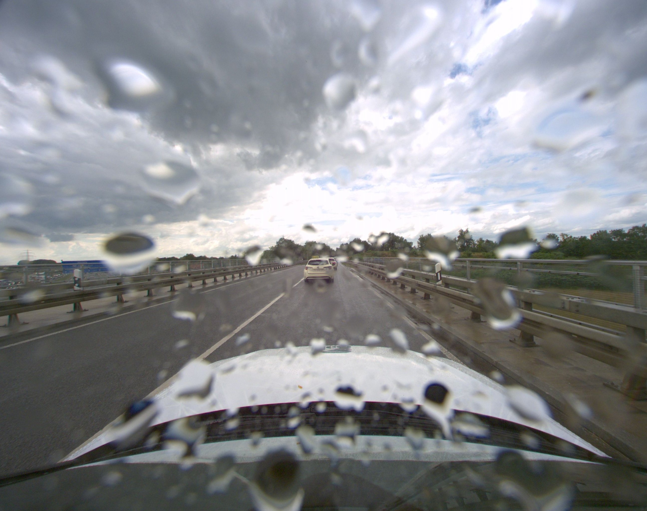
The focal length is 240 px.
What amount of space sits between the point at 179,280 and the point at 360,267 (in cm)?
1854

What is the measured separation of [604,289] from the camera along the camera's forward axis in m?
70.4

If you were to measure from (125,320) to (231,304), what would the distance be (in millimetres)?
2707

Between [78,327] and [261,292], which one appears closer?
[78,327]

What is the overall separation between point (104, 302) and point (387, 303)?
953cm

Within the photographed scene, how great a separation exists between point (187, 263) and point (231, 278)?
11.5 ft

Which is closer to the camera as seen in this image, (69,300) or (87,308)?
(69,300)

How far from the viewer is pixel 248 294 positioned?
32.9ft

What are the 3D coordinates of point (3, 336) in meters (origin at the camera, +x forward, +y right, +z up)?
(4.64, -6.22, -1.56)

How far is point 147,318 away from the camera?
6.13 meters

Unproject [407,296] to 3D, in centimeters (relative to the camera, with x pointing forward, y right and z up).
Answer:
(823, 271, -143)

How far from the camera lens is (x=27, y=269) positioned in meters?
8.28

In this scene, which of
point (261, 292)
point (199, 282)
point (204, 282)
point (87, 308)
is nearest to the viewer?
point (87, 308)

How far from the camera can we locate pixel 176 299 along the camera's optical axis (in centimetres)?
903

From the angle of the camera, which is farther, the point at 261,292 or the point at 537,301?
the point at 261,292

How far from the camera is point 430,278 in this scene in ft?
23.4

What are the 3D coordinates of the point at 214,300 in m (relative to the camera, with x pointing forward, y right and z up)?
(8.67, -4.07, -1.64)

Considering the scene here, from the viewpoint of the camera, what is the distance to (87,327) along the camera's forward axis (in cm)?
546

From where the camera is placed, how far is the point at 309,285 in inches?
524

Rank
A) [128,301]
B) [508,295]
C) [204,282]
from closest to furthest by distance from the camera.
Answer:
1. [508,295]
2. [128,301]
3. [204,282]

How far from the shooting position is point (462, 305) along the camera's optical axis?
16.6 ft

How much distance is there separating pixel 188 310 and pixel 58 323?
103 inches

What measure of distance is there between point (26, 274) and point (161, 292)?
3.89 m
